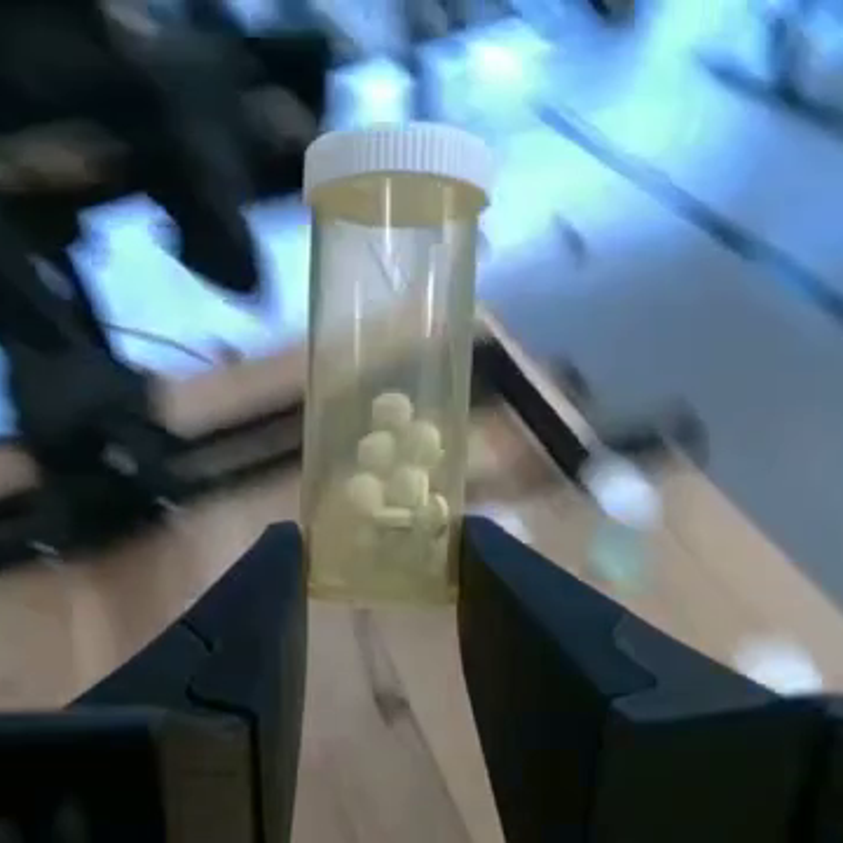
Please work out how wide the yellowish bottle is. Give it in millimetres. Just the number. 22
Depth estimate for the yellowish bottle, please. Give it in millimetres. Just the number. 99
